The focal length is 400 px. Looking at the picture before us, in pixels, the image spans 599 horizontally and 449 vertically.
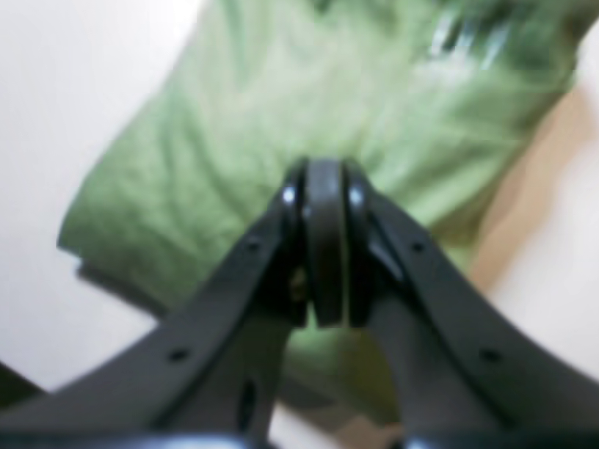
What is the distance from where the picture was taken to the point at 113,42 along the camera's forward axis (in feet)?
0.746

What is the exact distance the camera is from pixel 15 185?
221 millimetres

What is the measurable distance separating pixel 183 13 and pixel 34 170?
0.115m

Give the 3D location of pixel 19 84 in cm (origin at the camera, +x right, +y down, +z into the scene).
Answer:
(-14.9, -7.6, 22.9)

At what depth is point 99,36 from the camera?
0.229m

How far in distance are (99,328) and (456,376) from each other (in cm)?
19.6

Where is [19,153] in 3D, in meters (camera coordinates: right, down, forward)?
(-0.145, -0.037, 0.223)

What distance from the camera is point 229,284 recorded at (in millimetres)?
76

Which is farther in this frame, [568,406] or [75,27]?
[75,27]

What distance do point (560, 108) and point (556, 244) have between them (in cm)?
7.1

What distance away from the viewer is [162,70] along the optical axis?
8.75 inches

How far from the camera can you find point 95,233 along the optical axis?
181mm

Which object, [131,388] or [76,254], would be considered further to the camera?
[76,254]

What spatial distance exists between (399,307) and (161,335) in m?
0.043

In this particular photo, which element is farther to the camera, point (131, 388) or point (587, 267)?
point (587, 267)

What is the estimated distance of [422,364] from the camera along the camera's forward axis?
2.69 inches

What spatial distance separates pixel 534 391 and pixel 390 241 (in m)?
0.042

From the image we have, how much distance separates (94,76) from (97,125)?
0.092 feet

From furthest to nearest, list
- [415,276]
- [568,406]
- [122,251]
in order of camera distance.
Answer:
1. [122,251]
2. [415,276]
3. [568,406]

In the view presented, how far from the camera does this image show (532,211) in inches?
7.45

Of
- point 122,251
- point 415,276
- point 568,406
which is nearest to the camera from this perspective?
point 568,406

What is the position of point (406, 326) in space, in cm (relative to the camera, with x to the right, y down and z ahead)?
(2.0, 1.9, 7.5)

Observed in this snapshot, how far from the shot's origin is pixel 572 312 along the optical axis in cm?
18.2
